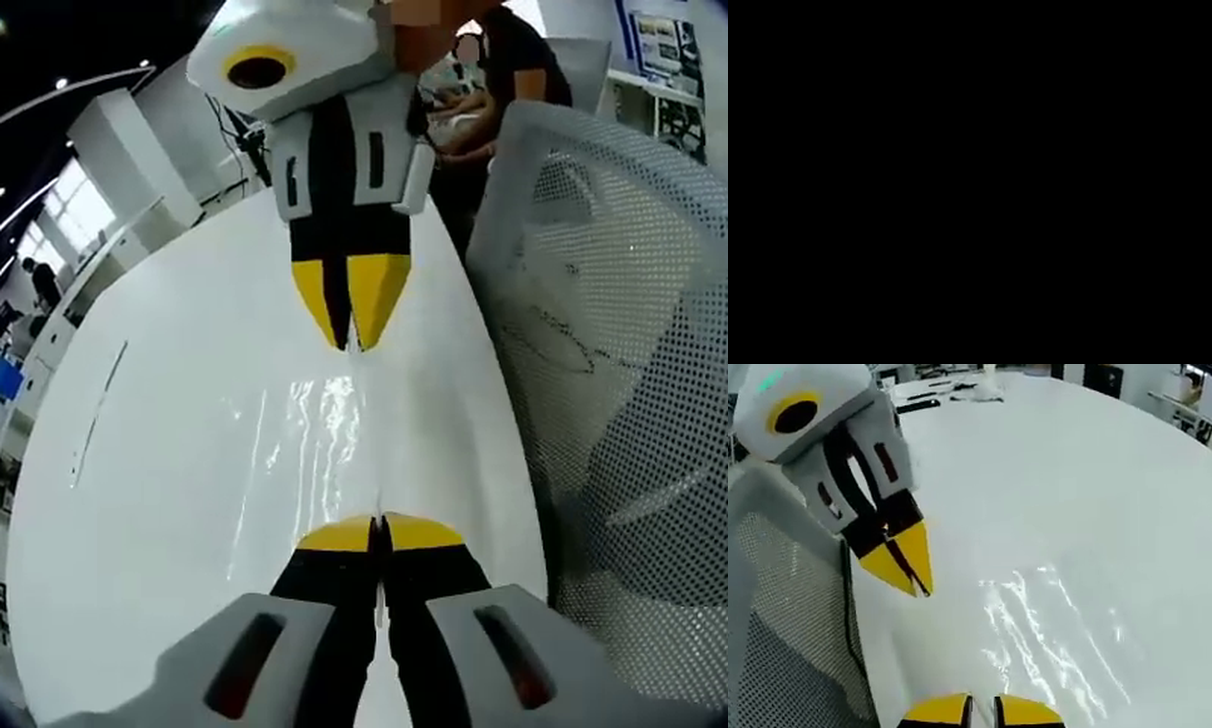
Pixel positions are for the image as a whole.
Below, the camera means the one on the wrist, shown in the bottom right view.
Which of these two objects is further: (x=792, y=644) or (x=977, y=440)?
(x=977, y=440)

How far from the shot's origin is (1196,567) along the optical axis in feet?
0.852

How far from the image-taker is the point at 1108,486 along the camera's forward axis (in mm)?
394

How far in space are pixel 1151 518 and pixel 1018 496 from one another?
21.1cm

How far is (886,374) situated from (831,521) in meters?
4.899

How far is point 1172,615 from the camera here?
21.6cm

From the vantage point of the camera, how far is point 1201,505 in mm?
367

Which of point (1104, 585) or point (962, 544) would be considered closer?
point (1104, 585)

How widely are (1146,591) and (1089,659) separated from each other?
0.369 feet

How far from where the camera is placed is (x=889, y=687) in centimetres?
18.9

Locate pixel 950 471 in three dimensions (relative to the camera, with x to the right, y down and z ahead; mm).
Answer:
(-33, -126, 434)

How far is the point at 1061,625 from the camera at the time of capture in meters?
0.223

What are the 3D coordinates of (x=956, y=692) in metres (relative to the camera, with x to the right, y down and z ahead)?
(-0.011, 0.115, 0.185)

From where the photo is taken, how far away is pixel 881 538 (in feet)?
0.524

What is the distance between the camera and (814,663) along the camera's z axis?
0.605ft

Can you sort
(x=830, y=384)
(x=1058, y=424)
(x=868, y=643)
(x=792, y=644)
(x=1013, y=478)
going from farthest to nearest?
1. (x=1058, y=424)
2. (x=1013, y=478)
3. (x=868, y=643)
4. (x=792, y=644)
5. (x=830, y=384)

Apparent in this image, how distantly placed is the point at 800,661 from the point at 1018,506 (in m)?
0.314

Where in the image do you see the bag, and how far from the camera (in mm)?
[1047, 634], 218 mm
